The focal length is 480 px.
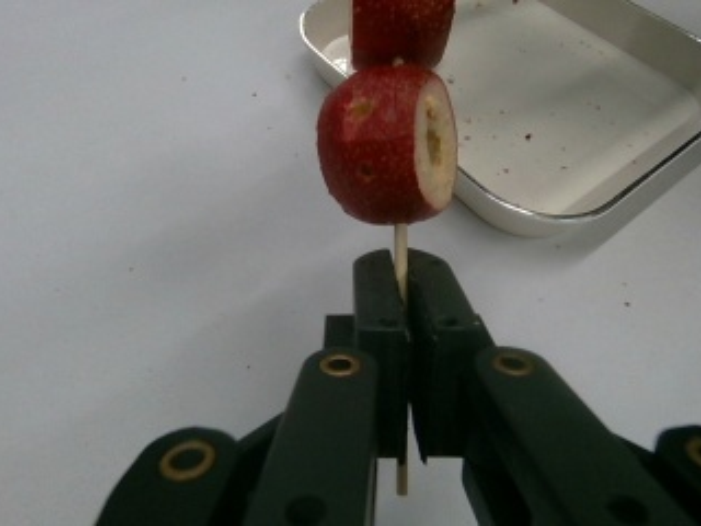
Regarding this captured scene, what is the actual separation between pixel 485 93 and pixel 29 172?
0.183m

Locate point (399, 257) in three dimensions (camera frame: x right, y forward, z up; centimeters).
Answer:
(0.9, 9.2, 0.1)

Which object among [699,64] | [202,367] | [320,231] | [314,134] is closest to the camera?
[202,367]

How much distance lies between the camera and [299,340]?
14.0 centimetres

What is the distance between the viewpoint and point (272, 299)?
147mm

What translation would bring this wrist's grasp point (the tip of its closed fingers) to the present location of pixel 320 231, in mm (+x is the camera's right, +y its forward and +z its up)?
(-19, 49, 18)

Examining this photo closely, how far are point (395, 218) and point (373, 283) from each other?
0.013m

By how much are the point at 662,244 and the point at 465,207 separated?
7.1cm

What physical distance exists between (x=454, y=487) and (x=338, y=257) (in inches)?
2.98

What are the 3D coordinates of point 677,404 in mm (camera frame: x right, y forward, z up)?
(94, 137, -41)

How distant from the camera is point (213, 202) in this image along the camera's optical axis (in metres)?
0.167

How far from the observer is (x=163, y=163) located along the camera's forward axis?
17.6 centimetres

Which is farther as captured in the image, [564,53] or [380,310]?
[564,53]

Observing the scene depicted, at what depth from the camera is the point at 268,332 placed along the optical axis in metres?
0.141

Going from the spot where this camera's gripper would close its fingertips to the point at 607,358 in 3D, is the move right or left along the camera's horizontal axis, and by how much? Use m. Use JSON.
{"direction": "right", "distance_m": 0.069}

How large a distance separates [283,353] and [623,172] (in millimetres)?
148

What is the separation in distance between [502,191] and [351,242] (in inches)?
2.38

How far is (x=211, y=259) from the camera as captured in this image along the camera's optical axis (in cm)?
15.4

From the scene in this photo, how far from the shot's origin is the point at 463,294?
8.5 cm

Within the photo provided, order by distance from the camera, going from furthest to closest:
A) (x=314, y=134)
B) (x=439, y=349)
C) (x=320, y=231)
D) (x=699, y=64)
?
(x=699, y=64) > (x=314, y=134) > (x=320, y=231) > (x=439, y=349)

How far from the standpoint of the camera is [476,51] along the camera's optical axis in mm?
223

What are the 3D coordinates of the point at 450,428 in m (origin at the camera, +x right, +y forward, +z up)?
(0.016, 0.076, -0.027)

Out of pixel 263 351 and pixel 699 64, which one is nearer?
pixel 263 351

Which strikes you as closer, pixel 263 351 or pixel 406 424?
pixel 406 424

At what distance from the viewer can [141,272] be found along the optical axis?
0.150 m

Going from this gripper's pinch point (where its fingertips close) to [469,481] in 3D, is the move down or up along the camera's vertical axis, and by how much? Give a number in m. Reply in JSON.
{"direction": "down", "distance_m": 0.027}

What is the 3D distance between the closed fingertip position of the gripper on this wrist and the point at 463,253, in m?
0.057
